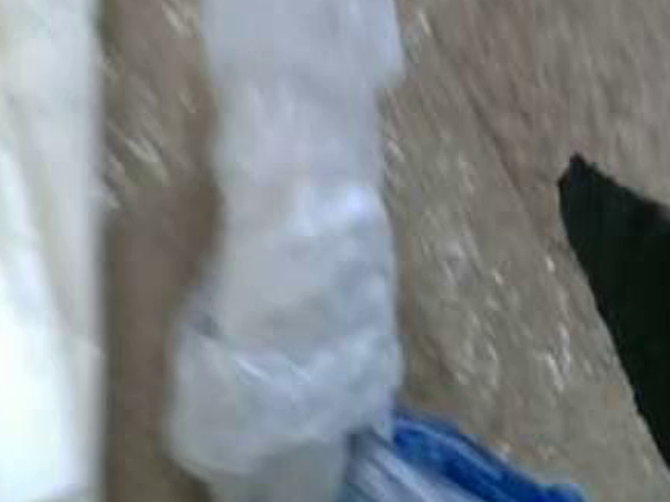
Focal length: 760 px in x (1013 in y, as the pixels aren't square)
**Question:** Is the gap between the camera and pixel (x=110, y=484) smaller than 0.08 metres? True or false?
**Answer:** False

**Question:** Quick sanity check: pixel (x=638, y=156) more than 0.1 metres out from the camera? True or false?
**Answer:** True

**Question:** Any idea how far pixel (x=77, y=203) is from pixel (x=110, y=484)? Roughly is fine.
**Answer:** 0.06 metres

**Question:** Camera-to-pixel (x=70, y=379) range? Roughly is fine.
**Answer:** 0.18 metres

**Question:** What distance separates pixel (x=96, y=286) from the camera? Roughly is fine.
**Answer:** 0.20 metres

